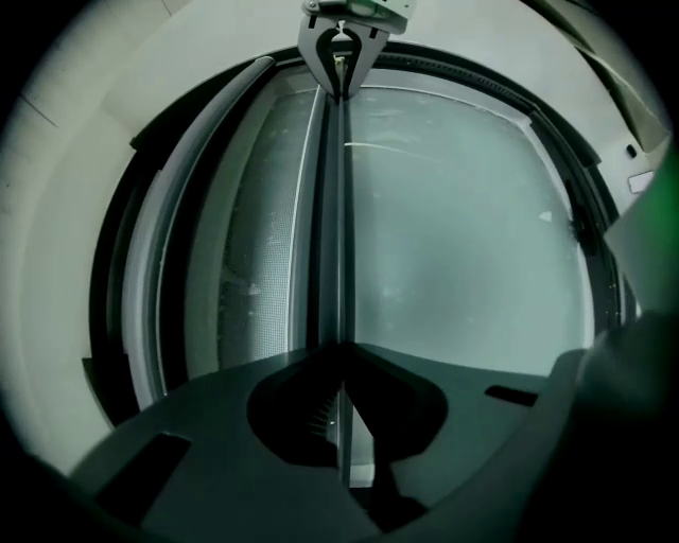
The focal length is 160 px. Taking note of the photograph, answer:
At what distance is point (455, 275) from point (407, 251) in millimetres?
63

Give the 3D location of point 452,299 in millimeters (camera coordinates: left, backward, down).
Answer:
(-126, -155, 34)

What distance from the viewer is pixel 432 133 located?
201 mm

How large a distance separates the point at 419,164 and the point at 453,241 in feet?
0.386

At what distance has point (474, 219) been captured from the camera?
16.6cm

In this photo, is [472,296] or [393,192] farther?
[393,192]

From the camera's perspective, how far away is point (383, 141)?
0.666 feet

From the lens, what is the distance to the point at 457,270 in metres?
0.160

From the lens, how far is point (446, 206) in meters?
0.173

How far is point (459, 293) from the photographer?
0.156 metres

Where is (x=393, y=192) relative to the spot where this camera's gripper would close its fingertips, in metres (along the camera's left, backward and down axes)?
(-0.060, -0.076, -0.150)

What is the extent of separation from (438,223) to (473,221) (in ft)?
0.173

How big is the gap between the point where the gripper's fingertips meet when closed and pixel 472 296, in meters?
0.153

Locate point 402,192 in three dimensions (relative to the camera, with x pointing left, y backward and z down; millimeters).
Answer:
(-80, -184, -97)

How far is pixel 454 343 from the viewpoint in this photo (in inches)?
5.76

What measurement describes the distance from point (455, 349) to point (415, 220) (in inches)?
6.17

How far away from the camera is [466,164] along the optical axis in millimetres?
184

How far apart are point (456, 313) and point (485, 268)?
6.9 centimetres

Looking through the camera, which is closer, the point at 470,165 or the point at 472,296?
the point at 472,296

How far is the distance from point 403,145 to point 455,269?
195 millimetres

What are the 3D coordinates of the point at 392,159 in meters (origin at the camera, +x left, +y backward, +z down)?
(-0.074, -0.195, -0.155)

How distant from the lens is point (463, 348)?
0.470ft
